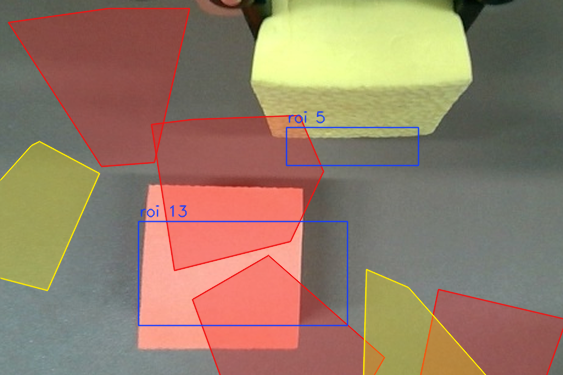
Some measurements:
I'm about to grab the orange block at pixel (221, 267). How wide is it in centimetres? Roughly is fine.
The orange block at pixel (221, 267): about 6 centimeters.

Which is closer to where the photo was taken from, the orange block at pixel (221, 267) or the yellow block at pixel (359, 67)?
It looks like the yellow block is nearer.

